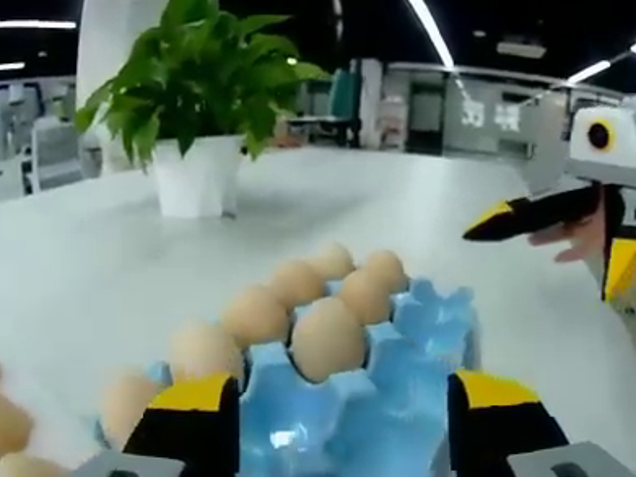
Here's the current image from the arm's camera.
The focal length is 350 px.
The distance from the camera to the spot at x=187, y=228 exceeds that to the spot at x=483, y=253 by 8 cm.
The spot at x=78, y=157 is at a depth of 219 cm.
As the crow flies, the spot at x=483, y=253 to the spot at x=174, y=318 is 37 cm.
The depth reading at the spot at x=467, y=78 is 491 cm.
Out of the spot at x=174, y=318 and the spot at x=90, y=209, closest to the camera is the spot at x=174, y=318.
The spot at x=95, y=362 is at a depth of 20 cm.
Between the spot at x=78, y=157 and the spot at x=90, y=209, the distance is 223 cm.
